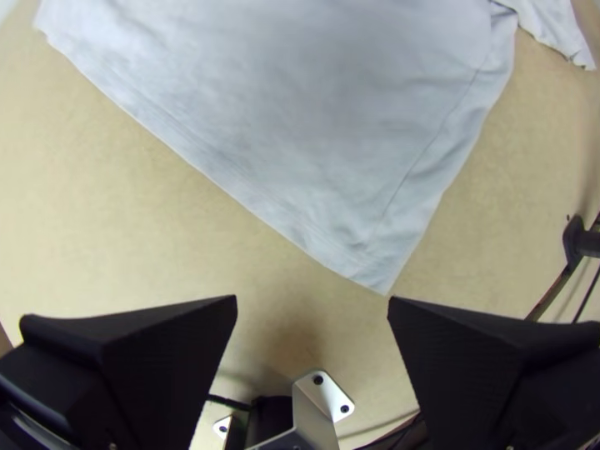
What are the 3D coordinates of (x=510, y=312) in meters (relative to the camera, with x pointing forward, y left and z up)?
(0.208, -0.197, -0.083)

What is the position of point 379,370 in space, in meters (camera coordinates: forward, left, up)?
(0.204, -0.063, -0.117)

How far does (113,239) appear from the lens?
0.190 metres

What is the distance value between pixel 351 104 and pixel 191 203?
134mm

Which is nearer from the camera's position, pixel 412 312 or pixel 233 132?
pixel 412 312

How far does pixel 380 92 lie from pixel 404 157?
0.174ft

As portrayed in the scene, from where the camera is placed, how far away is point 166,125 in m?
0.188

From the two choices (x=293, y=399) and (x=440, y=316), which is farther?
(x=293, y=399)

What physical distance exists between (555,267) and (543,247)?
1.41 inches

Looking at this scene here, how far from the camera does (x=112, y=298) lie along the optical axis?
192mm

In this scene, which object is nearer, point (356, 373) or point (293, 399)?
point (293, 399)

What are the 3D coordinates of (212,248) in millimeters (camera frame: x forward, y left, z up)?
(194, 61, -16)

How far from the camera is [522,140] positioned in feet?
0.667

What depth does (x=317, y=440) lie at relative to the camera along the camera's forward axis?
0.141 m

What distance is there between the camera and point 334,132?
19.5 centimetres

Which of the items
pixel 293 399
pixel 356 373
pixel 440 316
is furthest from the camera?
pixel 356 373

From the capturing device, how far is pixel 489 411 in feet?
0.146

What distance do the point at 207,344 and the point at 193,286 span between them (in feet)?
0.391

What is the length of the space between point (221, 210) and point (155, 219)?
2.02 inches

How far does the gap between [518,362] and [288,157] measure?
178 mm

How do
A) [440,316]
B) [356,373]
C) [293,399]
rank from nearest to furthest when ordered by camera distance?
[440,316], [293,399], [356,373]

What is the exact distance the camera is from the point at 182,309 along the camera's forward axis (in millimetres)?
76

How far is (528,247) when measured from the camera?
207mm
